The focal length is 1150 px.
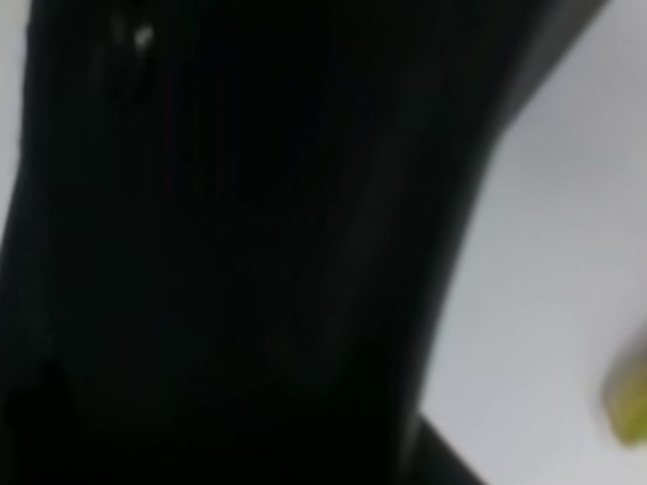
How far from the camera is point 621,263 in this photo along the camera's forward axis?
36.4 centimetres

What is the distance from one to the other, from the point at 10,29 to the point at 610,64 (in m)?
0.194

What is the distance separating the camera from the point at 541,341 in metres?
0.361

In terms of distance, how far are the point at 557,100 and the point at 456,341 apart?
0.281 feet

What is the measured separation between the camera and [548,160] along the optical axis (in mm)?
371

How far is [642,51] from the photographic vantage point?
0.376m

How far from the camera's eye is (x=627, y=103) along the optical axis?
0.373 metres

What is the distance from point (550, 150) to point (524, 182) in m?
0.014

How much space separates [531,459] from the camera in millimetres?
355

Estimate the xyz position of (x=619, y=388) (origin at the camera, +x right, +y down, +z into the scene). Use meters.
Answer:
(0.088, 0.043, 0.348)

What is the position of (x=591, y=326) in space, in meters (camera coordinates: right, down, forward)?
(0.083, 0.026, 0.361)

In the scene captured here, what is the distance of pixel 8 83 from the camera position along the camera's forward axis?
35.9cm

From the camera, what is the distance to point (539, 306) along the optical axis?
0.363 meters

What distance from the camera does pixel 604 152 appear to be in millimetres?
371

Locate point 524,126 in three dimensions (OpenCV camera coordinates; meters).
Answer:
(0.065, -0.038, 0.374)
